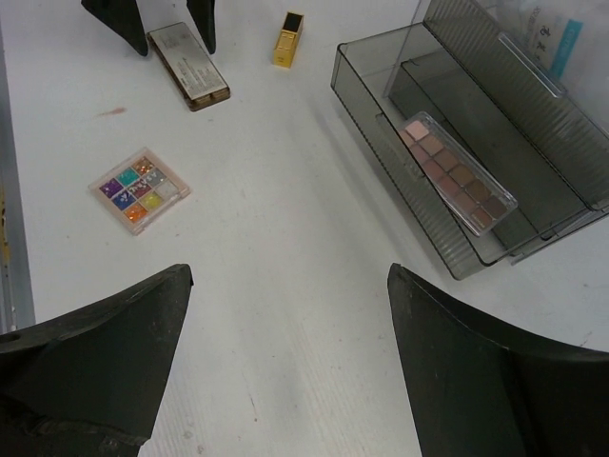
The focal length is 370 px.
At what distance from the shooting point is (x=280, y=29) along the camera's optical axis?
49.6cm

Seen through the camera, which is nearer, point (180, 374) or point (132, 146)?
point (180, 374)

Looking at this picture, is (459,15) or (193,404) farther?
(459,15)

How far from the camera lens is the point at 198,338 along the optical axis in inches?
12.96

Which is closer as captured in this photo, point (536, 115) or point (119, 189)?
point (536, 115)

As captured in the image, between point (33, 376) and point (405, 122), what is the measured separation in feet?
1.21

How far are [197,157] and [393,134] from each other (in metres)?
0.21

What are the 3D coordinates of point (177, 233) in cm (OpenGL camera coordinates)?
(-12.5, 0.0, -36.7)

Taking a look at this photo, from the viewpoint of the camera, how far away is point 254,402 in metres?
0.31

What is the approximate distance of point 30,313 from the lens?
0.32m

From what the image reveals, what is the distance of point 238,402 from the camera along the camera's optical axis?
0.31 meters

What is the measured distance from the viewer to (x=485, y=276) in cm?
38.4

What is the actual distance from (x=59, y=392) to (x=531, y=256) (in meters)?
0.44

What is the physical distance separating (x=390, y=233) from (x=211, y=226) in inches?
7.26

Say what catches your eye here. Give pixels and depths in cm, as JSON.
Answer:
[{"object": "long pink-toned palette", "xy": [459, 186], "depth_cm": 34.8}]

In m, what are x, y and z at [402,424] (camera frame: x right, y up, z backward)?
(0.085, -0.164, -0.319)

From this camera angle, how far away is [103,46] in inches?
17.84

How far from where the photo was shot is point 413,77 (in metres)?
0.41
